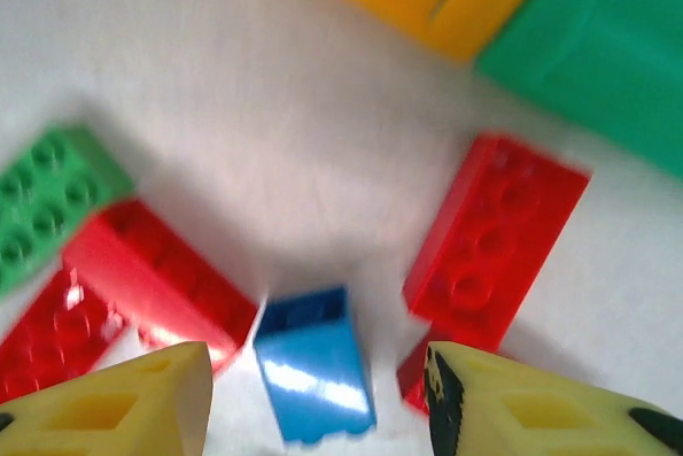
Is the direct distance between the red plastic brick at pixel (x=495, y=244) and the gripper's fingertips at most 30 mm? No
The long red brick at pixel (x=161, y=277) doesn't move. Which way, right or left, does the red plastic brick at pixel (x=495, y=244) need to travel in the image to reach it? Left
